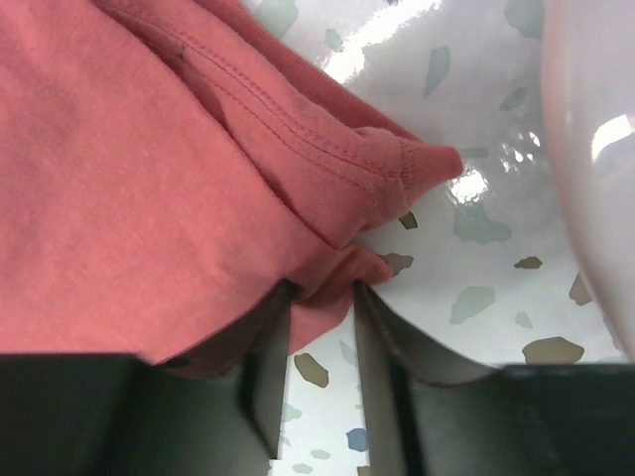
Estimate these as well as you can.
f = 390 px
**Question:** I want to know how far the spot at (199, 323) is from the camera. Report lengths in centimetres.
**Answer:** 15.8

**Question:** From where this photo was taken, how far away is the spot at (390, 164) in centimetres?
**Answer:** 10.9

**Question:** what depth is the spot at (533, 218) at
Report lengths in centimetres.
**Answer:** 13.1

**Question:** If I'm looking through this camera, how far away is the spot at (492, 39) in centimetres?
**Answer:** 11.3

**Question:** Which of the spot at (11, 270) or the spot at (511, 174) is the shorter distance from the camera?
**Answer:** spot at (511, 174)

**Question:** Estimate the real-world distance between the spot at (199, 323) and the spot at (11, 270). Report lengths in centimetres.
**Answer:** 8.0

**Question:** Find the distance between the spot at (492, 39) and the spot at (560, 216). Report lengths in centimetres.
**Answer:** 6.1

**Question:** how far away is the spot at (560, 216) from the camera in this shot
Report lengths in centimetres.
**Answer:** 12.9

